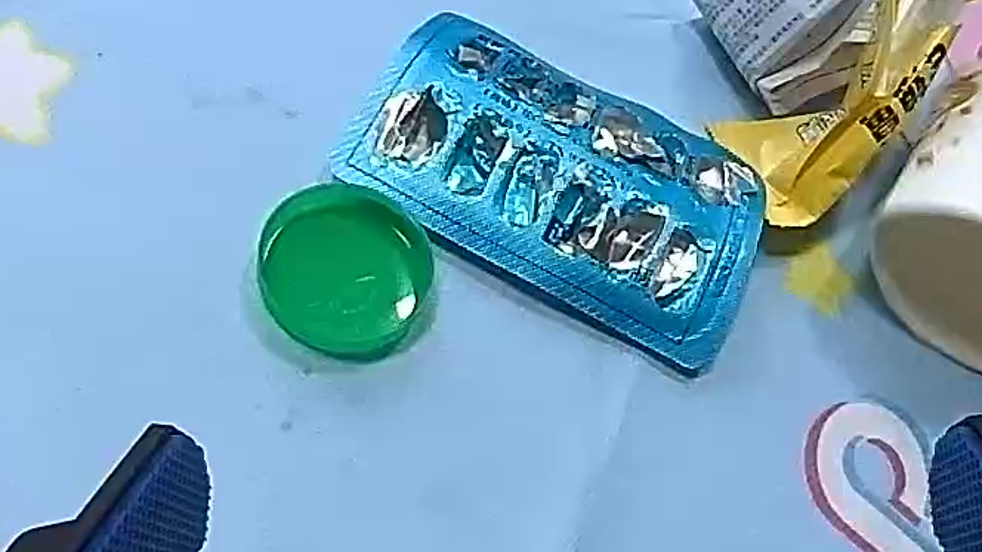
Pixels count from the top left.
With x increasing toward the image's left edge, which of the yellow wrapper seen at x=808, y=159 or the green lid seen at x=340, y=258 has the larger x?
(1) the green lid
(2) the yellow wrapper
1
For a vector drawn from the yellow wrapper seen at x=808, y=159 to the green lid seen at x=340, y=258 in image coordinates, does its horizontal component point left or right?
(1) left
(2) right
1
